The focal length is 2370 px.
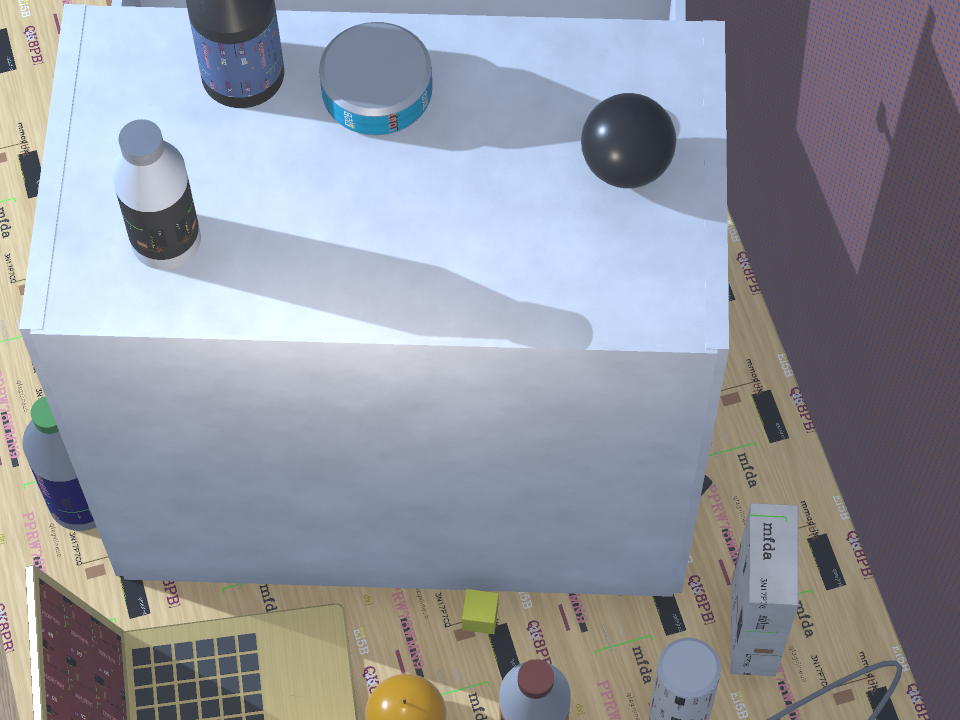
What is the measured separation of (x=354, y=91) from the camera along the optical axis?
1.77m

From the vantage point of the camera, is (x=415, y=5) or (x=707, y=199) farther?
(x=415, y=5)

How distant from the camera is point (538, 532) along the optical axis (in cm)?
202.7

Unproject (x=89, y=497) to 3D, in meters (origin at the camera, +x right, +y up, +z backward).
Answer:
(-0.330, -0.116, -2.002)

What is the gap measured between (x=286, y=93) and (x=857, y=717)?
2.507 ft

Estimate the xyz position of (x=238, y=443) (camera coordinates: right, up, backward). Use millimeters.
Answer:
(-192, -66, -1884)

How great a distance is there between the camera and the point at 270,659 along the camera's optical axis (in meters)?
2.11

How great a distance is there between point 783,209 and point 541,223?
90.0 centimetres

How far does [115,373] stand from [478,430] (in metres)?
0.28

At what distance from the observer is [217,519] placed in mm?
2026

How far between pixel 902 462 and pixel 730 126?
51.7 cm

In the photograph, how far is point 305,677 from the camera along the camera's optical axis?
6.908ft

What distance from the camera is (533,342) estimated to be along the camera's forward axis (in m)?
1.72

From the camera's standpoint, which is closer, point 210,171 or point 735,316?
point 210,171

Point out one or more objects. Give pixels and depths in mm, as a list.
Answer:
- box (764,589): 1961 mm

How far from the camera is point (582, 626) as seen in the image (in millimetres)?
2138

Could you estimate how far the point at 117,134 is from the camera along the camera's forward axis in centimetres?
180.0

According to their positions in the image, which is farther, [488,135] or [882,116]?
[882,116]
